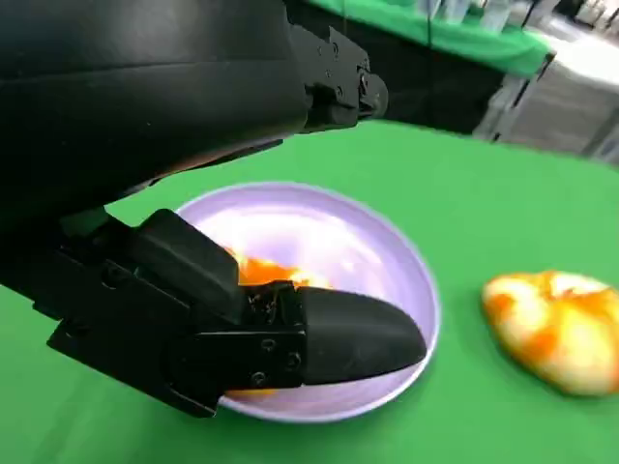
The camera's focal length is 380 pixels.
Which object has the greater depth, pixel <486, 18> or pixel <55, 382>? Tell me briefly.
Pixel <486, 18> sits farther back.
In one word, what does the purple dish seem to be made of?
Plastic
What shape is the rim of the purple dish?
Round
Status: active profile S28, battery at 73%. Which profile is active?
Profile S28
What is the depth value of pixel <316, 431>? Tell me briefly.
Roughly 20.3cm from the viewpoint.
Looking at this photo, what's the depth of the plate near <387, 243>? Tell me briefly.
Depth: 30.2cm.
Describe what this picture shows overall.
A black robot gripper reaches over a pale purple dish that has something orange in it, on a bright green surface. An orange and cream-colored item that looks like bread or a pastry sits to the right. The background is blurry, with another green-topped surface near the top.
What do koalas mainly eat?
Koalas mainly eat eucalyptus leaves.
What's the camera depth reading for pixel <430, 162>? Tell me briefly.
47.0cm from the camera.
